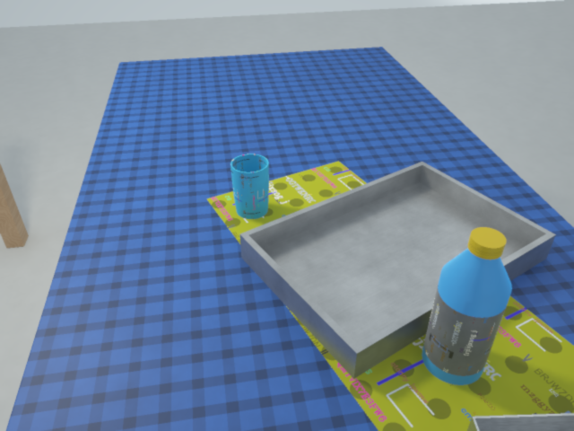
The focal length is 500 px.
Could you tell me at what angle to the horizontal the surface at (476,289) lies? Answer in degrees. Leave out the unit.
60
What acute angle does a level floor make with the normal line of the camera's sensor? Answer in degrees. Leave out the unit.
36
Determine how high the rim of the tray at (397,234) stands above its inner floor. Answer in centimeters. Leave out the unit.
3.2
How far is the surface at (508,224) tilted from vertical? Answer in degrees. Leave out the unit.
0
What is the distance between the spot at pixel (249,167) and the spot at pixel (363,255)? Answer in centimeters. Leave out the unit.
22.0
